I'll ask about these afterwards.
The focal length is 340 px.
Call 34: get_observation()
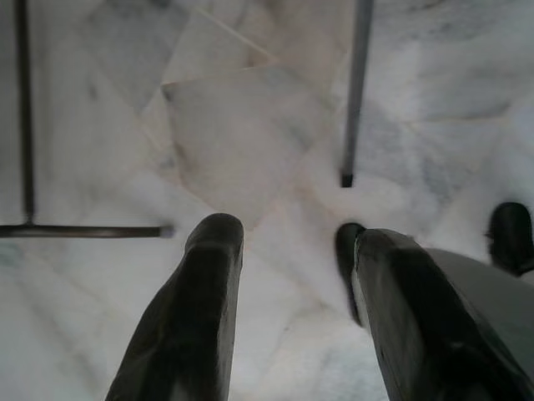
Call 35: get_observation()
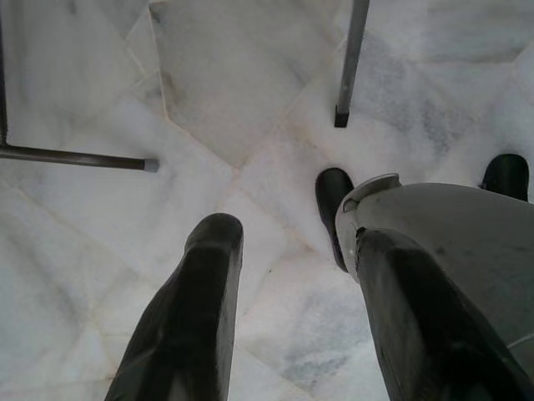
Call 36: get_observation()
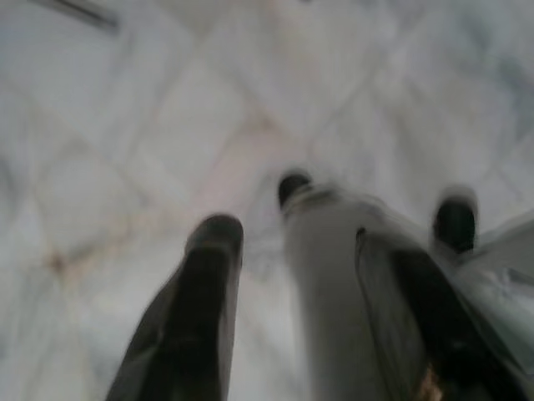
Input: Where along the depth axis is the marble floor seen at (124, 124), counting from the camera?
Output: 633 mm
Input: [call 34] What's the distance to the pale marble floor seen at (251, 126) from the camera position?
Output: 659 mm
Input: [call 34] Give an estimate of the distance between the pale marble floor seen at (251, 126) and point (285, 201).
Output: 160 mm
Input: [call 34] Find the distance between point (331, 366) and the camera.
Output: 656 mm
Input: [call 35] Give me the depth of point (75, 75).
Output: 640 mm
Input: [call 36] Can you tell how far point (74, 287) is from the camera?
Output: 658 mm
